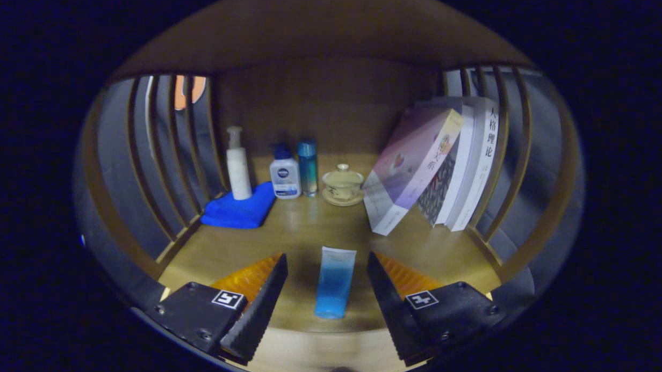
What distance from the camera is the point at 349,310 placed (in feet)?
0.396

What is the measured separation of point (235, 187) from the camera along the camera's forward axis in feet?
0.919

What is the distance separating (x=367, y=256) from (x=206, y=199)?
307mm

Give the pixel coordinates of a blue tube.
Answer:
(334, 282)

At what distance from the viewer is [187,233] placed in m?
0.195

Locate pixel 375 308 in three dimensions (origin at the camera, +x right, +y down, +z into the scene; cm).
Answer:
(4.3, 13.5, 12.0)

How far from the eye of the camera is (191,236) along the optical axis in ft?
0.654

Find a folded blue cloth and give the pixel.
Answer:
[237, 211]

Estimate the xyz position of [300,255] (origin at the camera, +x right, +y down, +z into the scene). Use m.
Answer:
(-0.038, 0.098, 0.195)

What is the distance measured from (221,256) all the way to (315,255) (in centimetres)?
12.8

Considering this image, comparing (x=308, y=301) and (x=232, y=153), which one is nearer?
(x=308, y=301)

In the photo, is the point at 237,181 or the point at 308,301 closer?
the point at 308,301

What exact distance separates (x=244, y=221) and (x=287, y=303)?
15.5cm

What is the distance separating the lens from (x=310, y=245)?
21.1 cm

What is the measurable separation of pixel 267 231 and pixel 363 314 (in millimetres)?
184

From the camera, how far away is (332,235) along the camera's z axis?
0.230 metres

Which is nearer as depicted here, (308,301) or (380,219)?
(308,301)

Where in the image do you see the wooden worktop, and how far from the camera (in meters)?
(304, 228), 0.244 meters

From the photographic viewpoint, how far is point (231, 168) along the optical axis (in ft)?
0.883

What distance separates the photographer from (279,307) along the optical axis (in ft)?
0.397

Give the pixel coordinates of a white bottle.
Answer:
(285, 174)

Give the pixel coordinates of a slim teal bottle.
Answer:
(307,166)

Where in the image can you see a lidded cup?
[343, 185]
